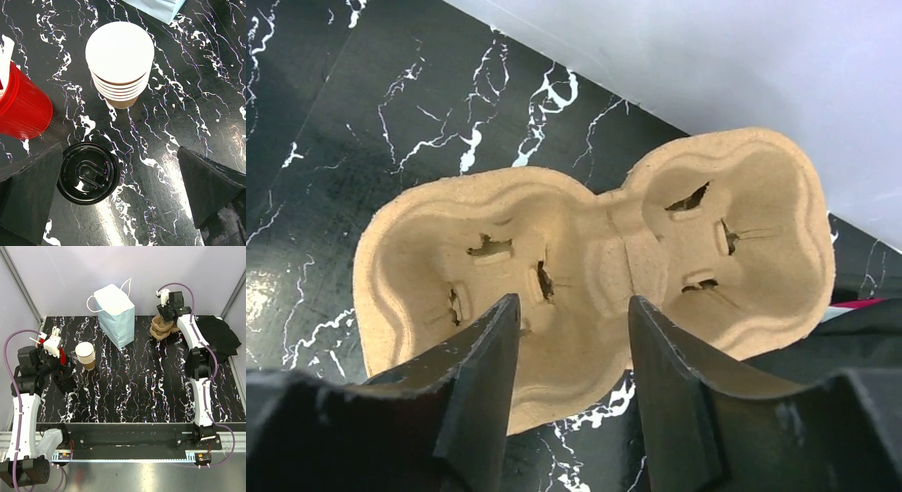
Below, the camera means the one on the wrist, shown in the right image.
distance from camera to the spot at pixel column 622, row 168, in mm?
294 millimetres

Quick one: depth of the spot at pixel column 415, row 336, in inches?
6.7 inches

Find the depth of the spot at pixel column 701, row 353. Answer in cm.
8.9 centimetres

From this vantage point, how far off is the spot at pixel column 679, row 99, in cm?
27.0 centimetres

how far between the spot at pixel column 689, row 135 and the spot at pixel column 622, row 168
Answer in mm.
64 millimetres

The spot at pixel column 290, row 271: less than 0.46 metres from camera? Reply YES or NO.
YES

